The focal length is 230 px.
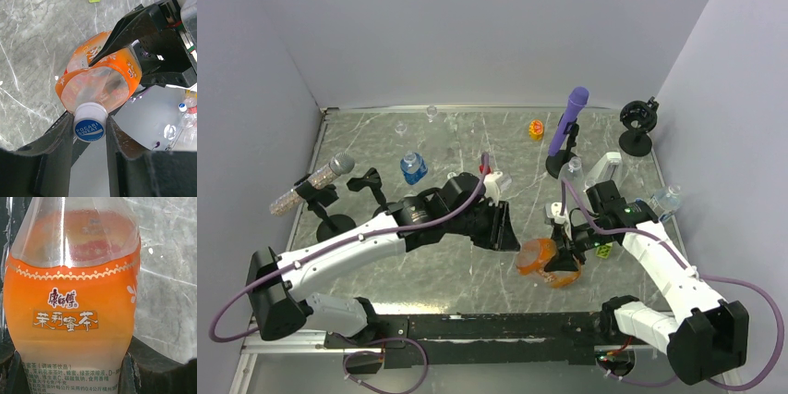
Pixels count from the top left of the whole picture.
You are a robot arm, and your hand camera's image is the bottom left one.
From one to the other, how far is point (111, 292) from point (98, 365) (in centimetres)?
2.4

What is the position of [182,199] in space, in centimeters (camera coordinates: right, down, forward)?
(10.6, -12.2, 29.1)

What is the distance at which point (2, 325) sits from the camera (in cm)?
30.6

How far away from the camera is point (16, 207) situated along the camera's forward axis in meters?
0.330

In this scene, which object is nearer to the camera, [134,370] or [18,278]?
[134,370]

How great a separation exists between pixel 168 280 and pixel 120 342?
21.7 centimetres

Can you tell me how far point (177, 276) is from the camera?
27.9 centimetres

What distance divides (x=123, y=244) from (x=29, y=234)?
36 mm

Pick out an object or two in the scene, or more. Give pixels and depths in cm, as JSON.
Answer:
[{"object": "bottle", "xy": [72, 310], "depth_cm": 7.8}]

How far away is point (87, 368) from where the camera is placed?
82 mm

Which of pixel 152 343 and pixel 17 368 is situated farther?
pixel 152 343

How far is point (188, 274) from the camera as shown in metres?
0.278

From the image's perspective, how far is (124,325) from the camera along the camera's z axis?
0.081 meters

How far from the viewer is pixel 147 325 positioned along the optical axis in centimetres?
27.8

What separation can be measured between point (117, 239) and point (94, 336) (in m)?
0.037

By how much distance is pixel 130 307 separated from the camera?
0.083 meters

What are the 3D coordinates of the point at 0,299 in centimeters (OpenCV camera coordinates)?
(-13.7, 0.5, 31.1)

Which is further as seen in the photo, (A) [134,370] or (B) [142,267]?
(B) [142,267]
